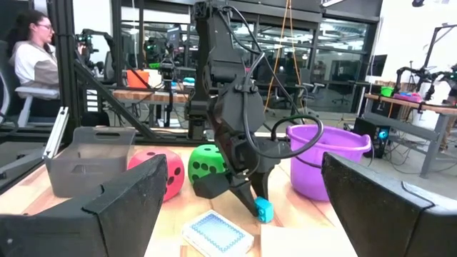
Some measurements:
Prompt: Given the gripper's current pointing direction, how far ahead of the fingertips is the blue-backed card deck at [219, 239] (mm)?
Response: 159 mm.

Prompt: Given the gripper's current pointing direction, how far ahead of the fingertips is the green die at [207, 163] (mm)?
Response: 316 mm.

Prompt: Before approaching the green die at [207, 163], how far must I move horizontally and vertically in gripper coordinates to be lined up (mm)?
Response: 49 mm left and 179 mm down.

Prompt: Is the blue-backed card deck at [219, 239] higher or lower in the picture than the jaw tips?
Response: Lower.

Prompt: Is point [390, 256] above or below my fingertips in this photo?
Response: Below.

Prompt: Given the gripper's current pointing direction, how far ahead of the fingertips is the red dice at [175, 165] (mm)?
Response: 293 mm.

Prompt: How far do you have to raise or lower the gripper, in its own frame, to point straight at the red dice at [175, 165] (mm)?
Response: 169 mm down.

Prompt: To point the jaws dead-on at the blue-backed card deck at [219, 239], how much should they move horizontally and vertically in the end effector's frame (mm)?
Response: 20 mm left and 215 mm down.

